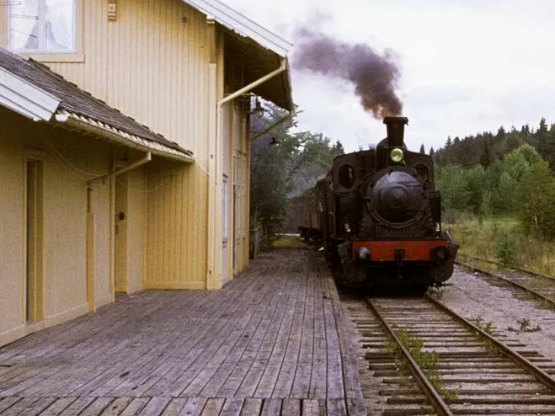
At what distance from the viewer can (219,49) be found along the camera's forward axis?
46.4ft

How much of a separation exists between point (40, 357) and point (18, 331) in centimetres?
128

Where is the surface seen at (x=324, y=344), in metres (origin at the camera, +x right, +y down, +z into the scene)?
(0.50, 1.45, 8.27)

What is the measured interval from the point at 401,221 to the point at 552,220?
1853 centimetres

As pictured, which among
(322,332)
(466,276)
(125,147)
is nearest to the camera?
(322,332)

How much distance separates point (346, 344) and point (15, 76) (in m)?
4.22

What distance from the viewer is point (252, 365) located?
23.5ft

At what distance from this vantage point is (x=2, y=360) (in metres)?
7.41

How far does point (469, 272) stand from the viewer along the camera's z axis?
21.5 meters

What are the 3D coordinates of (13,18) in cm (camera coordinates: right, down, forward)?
(-464, -334, 1401)

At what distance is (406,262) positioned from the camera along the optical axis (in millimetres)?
15222

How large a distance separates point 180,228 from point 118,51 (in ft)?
11.0

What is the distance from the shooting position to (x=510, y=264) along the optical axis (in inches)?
897

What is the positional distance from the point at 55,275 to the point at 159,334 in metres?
1.63

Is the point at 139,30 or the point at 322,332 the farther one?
the point at 139,30

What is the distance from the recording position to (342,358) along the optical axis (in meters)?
7.48

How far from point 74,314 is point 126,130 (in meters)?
2.53

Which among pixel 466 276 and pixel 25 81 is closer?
pixel 25 81

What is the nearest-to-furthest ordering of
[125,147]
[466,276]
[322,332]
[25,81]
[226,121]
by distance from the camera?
[25,81], [322,332], [125,147], [226,121], [466,276]

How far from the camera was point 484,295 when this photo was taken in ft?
51.5

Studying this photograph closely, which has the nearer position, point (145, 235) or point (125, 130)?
point (125, 130)

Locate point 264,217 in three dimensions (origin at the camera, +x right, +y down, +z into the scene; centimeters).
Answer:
(-48, 35, 2820)

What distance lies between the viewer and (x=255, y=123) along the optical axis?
34.8 metres
